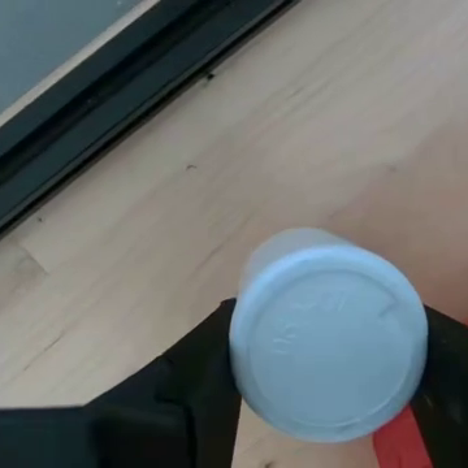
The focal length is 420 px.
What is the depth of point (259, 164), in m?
0.14
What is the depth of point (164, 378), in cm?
6.6
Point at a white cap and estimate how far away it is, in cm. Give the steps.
Pixel: (329, 332)
Edge pixels: (303, 439), (352, 244)
Size in the image = √((352 − 303)² + (439 − 244)²) = 201 px
Physical size ≈ 4.0 cm
Distance from the camera = focal length × physical size / size in the image = 420 × 4.0 / 201 = 8.4 cm
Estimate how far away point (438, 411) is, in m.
0.08
